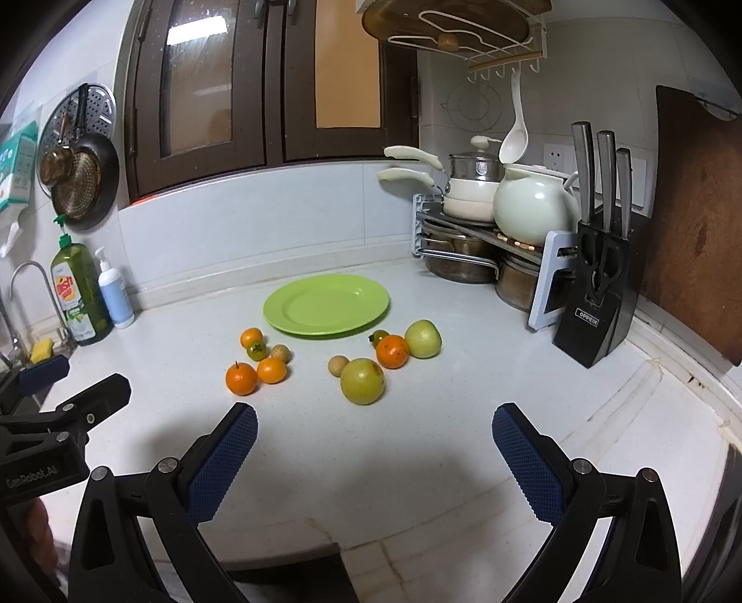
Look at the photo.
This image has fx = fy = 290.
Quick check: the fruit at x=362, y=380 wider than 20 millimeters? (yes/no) Yes
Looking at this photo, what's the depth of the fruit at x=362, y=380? 29.1 centimeters
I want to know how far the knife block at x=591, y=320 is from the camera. 31.9 centimeters
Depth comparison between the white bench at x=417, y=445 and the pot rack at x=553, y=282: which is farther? The pot rack
